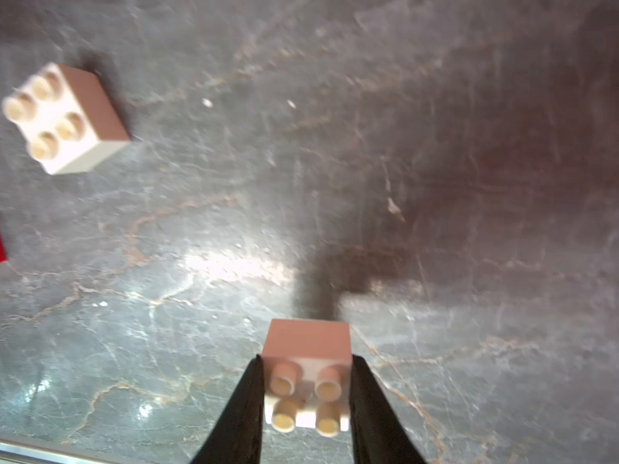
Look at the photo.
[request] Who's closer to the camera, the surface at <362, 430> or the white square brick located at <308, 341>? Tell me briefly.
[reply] The surface at <362, 430>, by the look of it.
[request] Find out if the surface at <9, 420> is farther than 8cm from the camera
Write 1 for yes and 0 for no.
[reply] 1
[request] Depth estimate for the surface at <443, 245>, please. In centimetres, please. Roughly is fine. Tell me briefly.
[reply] Roughly 12cm.
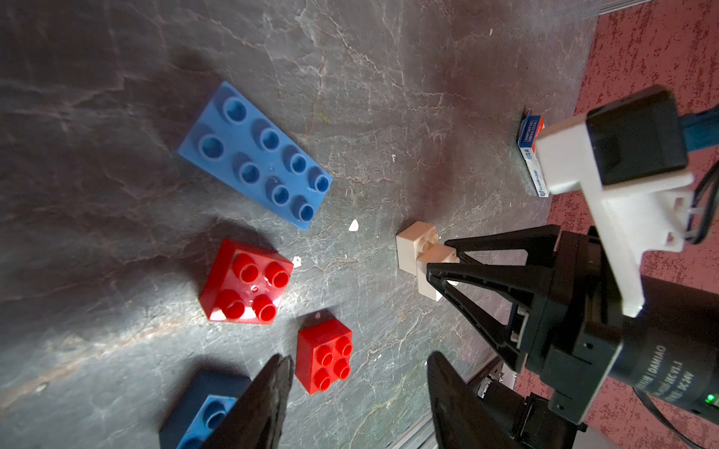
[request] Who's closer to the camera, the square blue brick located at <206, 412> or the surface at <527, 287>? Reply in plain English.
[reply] The square blue brick located at <206, 412>, by the look of it.
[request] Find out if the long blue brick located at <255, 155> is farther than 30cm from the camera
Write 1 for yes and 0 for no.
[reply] 0
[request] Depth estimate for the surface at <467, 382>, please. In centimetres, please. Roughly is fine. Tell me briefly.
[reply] Roughly 43cm.
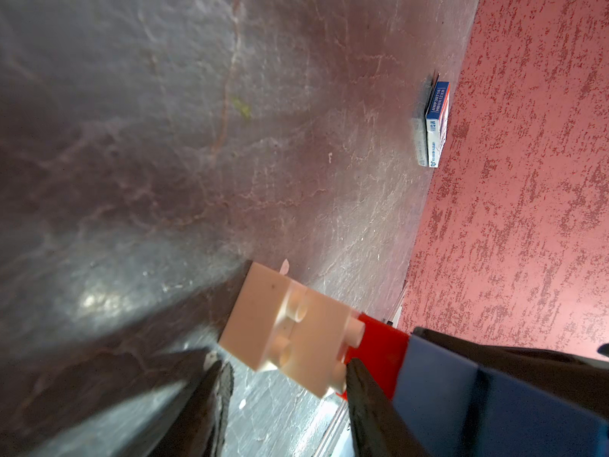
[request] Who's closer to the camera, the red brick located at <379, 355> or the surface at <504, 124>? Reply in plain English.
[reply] The red brick located at <379, 355>, by the look of it.
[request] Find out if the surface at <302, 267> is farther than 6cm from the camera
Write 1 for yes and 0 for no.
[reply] 1
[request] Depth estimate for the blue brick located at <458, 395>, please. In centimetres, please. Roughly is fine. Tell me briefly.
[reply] Roughly 8cm.
